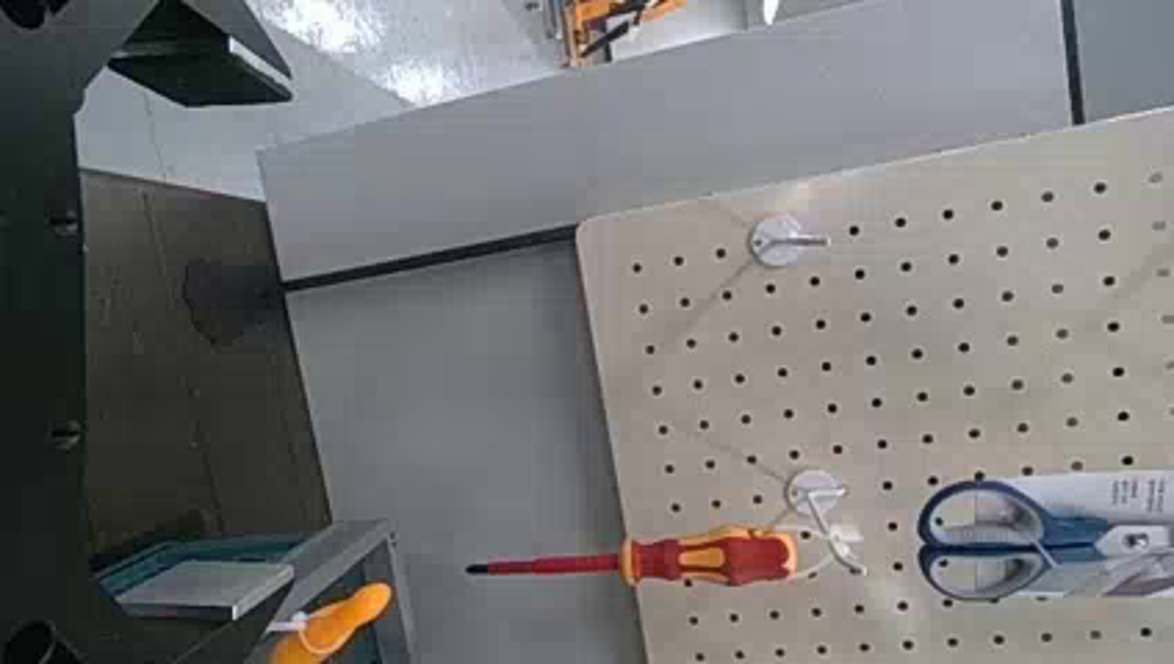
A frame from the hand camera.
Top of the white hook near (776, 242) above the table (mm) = 31
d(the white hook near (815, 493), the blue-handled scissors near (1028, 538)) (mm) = 125
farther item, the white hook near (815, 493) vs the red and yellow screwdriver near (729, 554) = white hook
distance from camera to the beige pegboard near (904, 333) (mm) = 393
